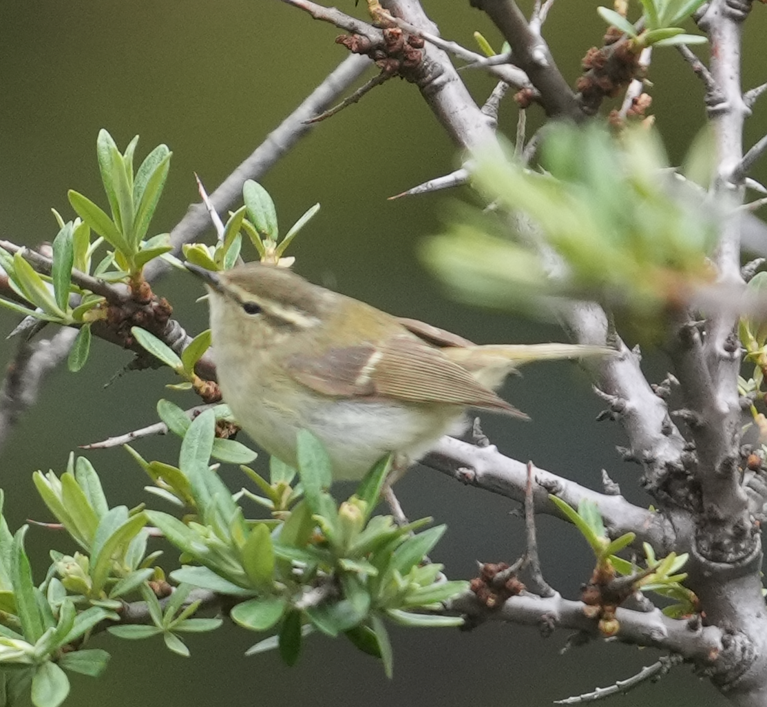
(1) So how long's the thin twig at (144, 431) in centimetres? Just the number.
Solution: 3.6
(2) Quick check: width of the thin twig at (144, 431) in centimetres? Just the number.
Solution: 0.2
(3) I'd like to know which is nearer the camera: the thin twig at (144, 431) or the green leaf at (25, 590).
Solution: green leaf
